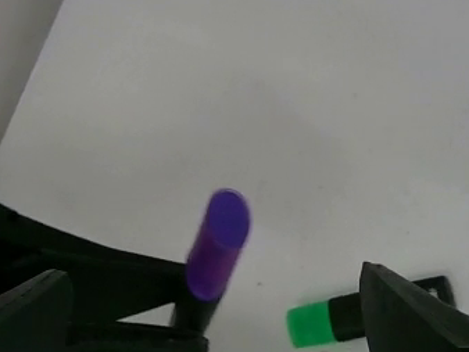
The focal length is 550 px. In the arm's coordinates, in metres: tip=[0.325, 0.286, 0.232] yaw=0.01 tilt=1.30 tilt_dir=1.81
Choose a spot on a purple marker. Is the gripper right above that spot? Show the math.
Purple marker: pixel (215, 243)
Spot straight below the gripper: (465, 337)
Error right in the image: about -0.015 m
Error up in the image: about 0.016 m
Image right, in the arm's axes = (cos(yaw), sin(yaw)) = (cos(0.01), sin(0.01)) = (1.000, 0.010)
Image up, in the arm's axes = (-sin(yaw), cos(yaw)) = (-0.010, 1.000)
Move = error right * image right + error up * image up = -0.015 * (1.000, 0.010) + 0.016 * (-0.010, 1.000) = (-0.015, 0.016) m
Target = tip + move = (0.325, 0.286) + (-0.015, 0.016) = (0.310, 0.302) m
Distance to move = sqrt((-0.015)^2 + 0.016^2) = 0.022 m
Lined up (within 0.02 m)? 0.022 >= 0.02, so no
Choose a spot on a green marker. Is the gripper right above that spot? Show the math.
Green marker: pixel (322, 322)
Spot straight below the gripper: (465, 337)
Error right in the image: about -0.080 m
Error up in the image: about 0.015 m
Image right, in the arm's axes = (cos(yaw), sin(yaw)) = (cos(0.01), sin(0.01)) = (1.000, 0.010)
Image up, in the arm's axes = (-sin(yaw), cos(yaw)) = (-0.010, 1.000)
Move = error right * image right + error up * image up = -0.080 * (1.000, 0.010) + 0.015 * (-0.010, 1.000) = (-0.080, 0.014) m
Target = tip + move = (0.325, 0.286) + (-0.080, 0.014) = (0.245, 0.300) m
Distance to move = sqrt((-0.080)^2 + 0.014^2) = 0.081 m
Lined up (within 0.02 m)? 0.081 >= 0.02, so no
